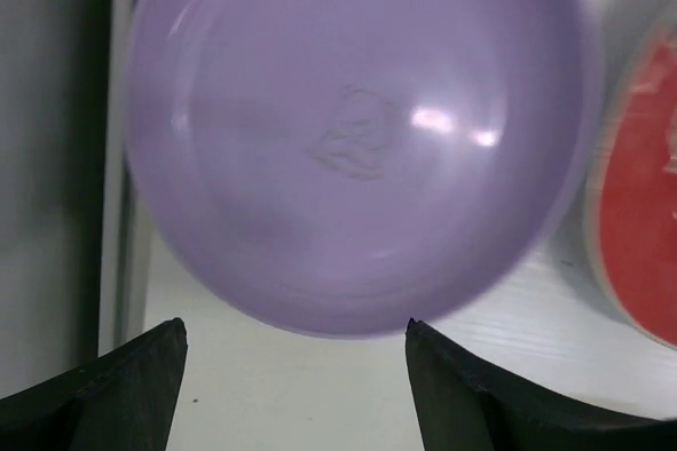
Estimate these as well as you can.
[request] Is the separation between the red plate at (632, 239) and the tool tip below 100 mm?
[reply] Nope
